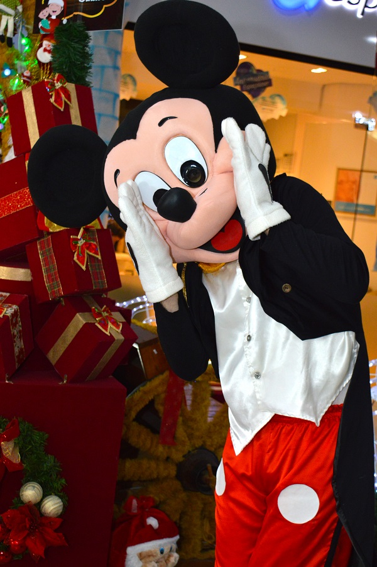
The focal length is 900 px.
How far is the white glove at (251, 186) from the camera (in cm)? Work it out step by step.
Edge pixels: (231, 117), (264, 232)
Physical size ≈ 27.6 cm
Size in the image = √((264 - 231)² + (232 - 117)²) = 120 px
Distance from the camera = focal length · physical size / size in the image = 900 · 27.6 / 120 = 207.0 cm
